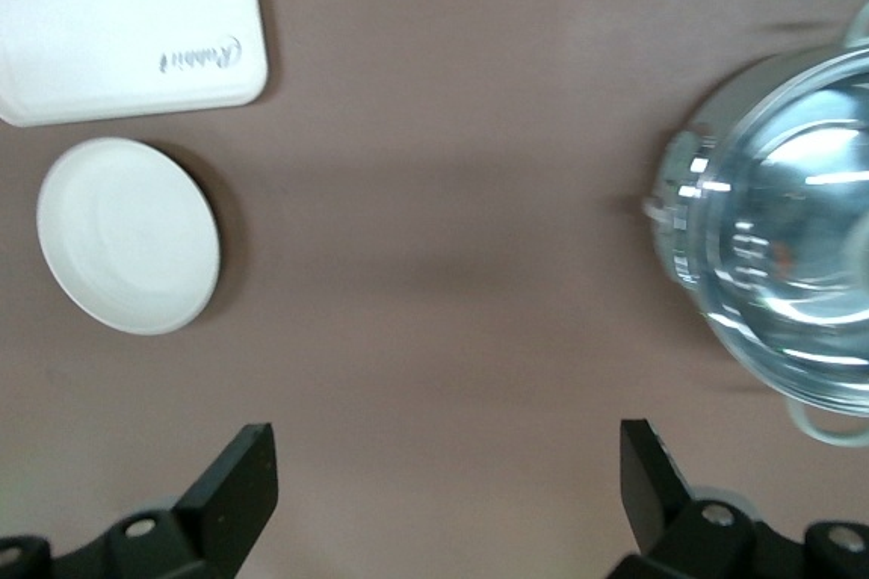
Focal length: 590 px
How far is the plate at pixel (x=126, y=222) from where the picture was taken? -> 0.596 meters
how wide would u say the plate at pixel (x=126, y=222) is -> 0.202 meters
